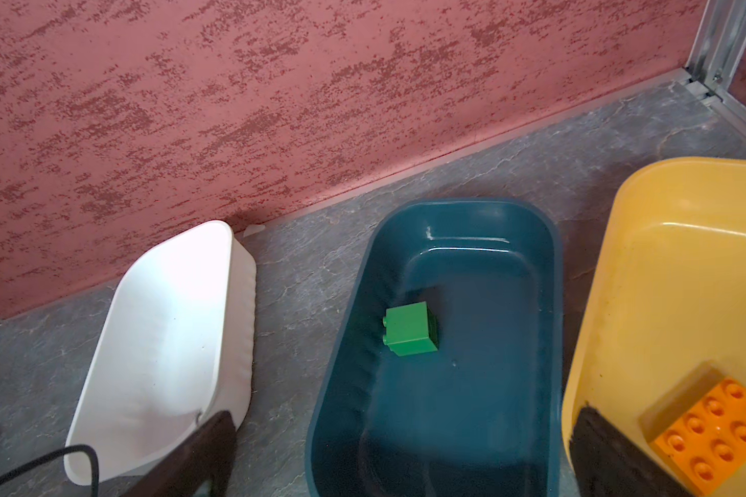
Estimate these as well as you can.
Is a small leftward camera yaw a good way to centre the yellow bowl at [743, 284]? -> no
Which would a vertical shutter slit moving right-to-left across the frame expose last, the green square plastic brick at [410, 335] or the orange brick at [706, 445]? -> the green square plastic brick
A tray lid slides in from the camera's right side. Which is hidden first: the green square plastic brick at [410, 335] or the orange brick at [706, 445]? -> the orange brick
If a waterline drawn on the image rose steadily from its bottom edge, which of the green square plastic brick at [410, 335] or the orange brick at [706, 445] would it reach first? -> the orange brick
